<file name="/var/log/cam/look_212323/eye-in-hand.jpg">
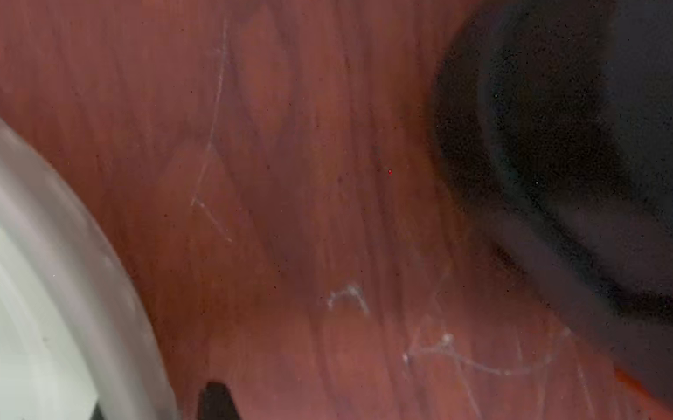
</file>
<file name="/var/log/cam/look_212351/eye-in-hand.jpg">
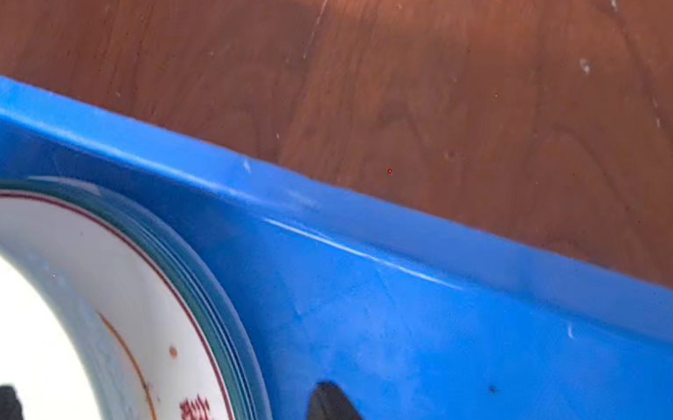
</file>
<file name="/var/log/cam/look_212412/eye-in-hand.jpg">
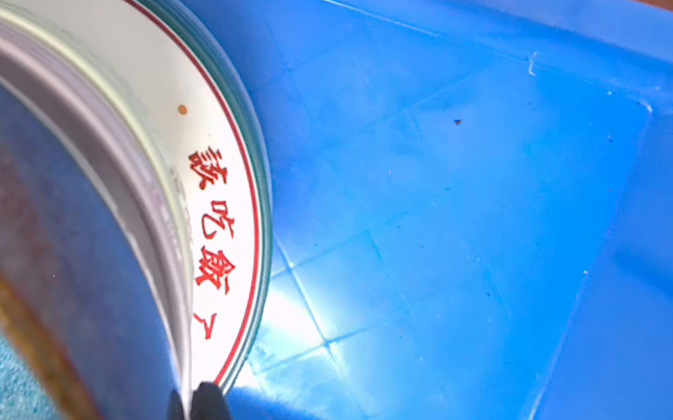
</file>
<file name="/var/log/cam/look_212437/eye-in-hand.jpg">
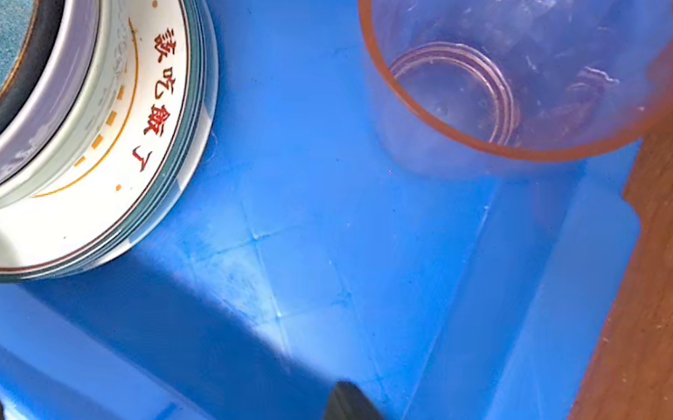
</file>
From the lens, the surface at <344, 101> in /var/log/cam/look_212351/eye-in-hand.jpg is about 0.264m away.
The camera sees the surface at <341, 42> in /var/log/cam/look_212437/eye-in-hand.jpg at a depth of 0.310m.
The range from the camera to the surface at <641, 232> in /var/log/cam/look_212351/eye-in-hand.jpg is 0.265m.
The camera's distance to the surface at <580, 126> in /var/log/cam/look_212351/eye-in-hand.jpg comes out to 0.266m.
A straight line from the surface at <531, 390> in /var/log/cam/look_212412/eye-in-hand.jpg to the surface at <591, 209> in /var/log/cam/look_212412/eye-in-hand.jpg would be 0.078m long.
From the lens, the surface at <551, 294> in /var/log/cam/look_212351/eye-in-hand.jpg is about 0.164m away.
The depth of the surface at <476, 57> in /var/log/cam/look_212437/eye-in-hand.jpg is 0.303m.
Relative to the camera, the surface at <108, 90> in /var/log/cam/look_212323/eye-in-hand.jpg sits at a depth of 0.128m.
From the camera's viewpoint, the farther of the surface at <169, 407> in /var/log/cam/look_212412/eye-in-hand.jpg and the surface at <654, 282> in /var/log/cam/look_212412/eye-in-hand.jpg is the surface at <654, 282> in /var/log/cam/look_212412/eye-in-hand.jpg.
